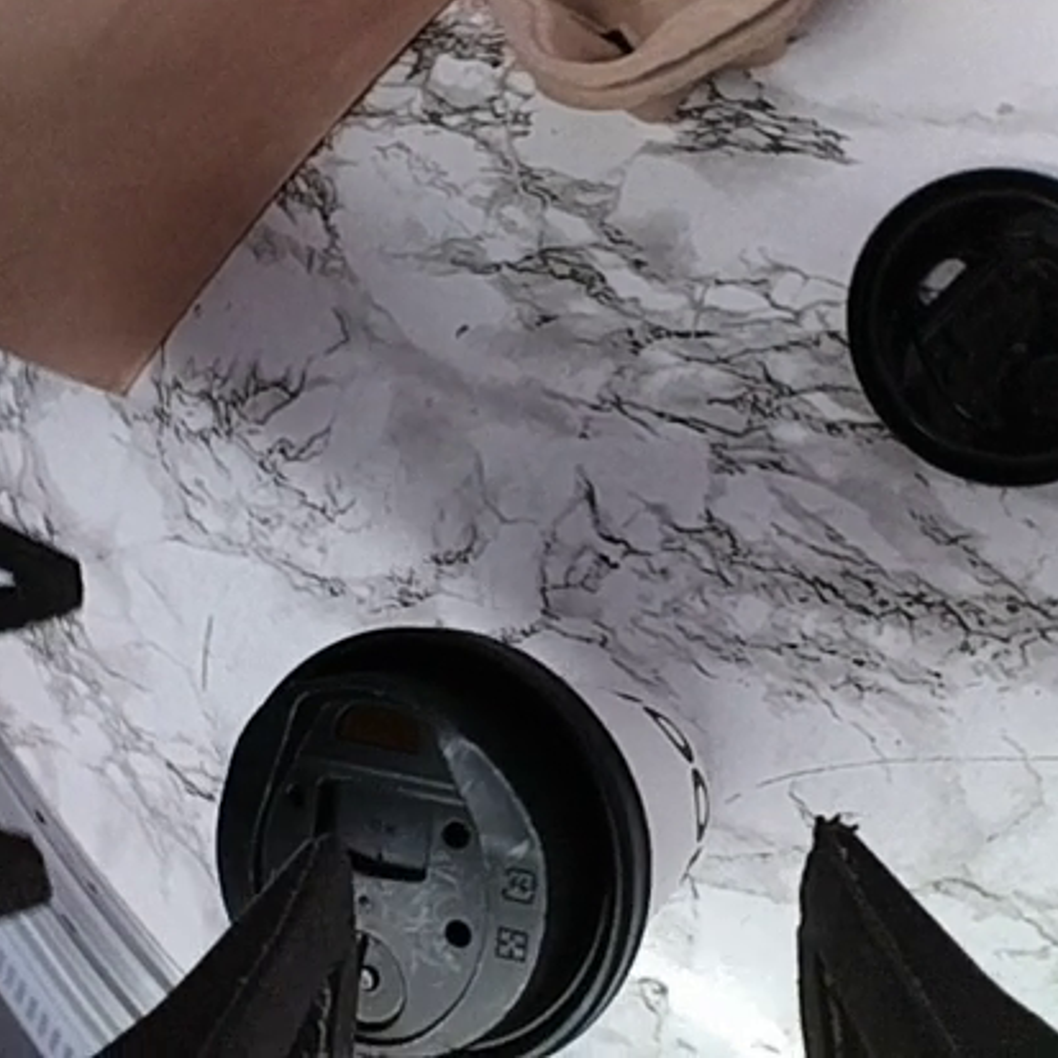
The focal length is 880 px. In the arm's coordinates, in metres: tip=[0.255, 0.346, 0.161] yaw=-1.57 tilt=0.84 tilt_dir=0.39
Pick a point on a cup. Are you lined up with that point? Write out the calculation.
Cup: pixel (521, 813)
Spot straight below the gripper: (786, 776)
Error right in the image ≈ -0.019 m
Error up in the image ≈ 0.005 m (measured parallel to the ground, though from here the point appears below the landing spot)
Image right, in the arm's axes = (cos(yaw), sin(yaw)) = (cos(-1.57), sin(-1.57)) = (0.001, -1.000)
Image up, in the arm's axes = (-sin(yaw), cos(yaw)) = (1.000, 0.001)
Move = error right × image right + error up × image up = -0.019 × (0.001, -1.000) + 0.005 × (1.000, 0.001) = (0.005, 0.019) m
Target = tip + move = (0.255, 0.346) + (0.005, 0.019) = (0.260, 0.365) m
Length of the move = √(0.005² + 0.019²) = 0.01965 m
Lined up (within 0.02 m)? 0.01965 < 0.02, so yes
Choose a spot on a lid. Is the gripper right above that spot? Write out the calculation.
Lid: pixel (1005, 295)
Spot straight below the gripper: (786, 776)
Error right in the image ≈ 0.076 m
Error up in the image ≈ 0.128 m
Image right, in the arm's axes = (cos(yaw), sin(yaw)) = (cos(-1.57), sin(-1.57)) = (0.001, -1.000)
Image up, in the arm's axes = (-sin(yaw), cos(yaw)) = (1.000, 0.001)
Move = error right × image right + error up × image up = 0.076 × (0.001, -1.000) + 0.128 × (1.000, 0.001) = (0.128, -0.076) m
Target = tip + move = (0.255, 0.346) + (0.128, -0.076) = (0.383, 0.270) m
Length of the move = √(0.128² + (-0.076)²) = 0.149 m
Lined up (within 0.02 m)? 0.149 ≥ 0.02, so no
